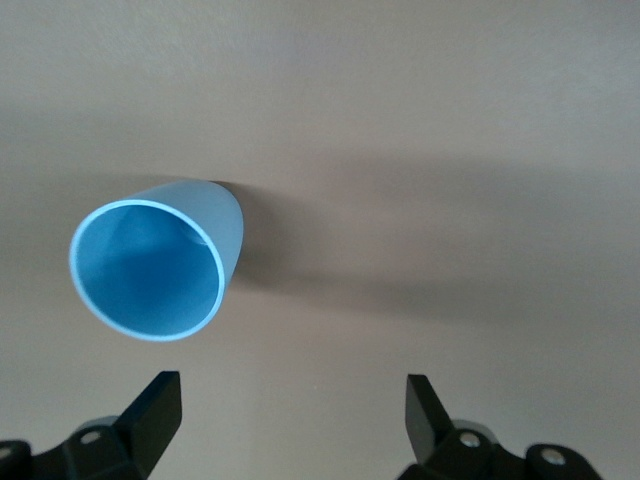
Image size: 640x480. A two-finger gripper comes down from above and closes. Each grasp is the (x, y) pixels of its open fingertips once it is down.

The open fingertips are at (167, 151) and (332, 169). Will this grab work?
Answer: No

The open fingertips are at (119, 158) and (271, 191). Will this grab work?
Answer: No

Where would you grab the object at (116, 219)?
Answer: [[104, 200], [226, 306]]

